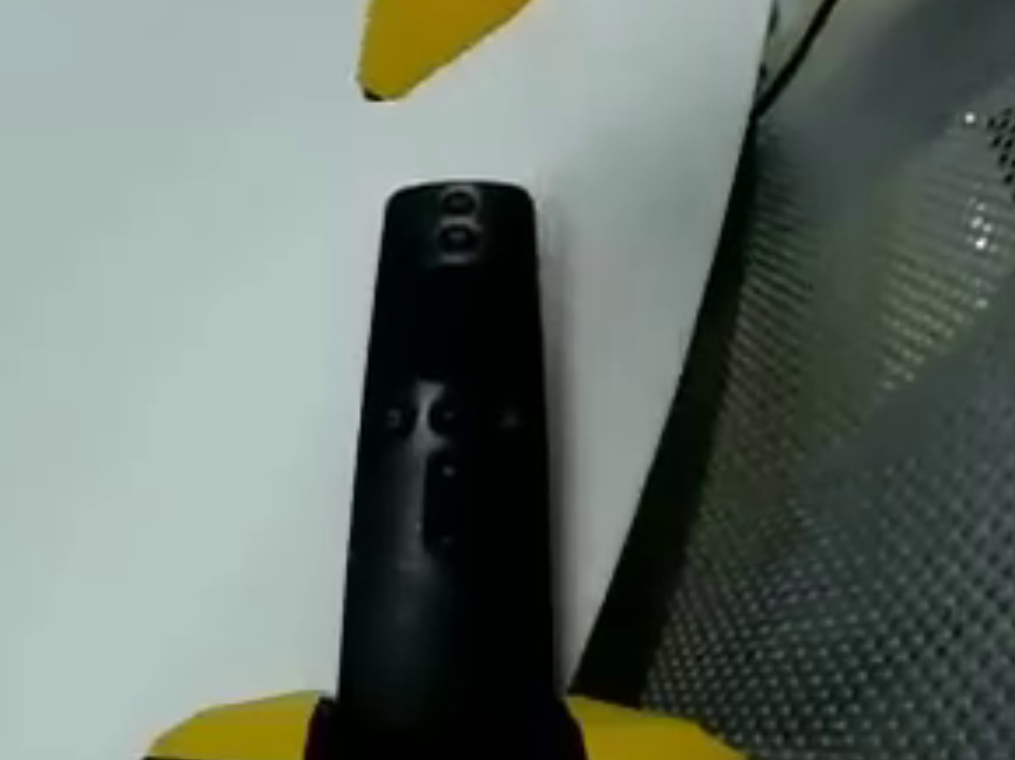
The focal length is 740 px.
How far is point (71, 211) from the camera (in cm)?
20.0
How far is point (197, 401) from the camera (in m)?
0.164
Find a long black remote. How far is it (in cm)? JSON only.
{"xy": [442, 726], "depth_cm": 10.3}
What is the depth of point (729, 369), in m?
0.177
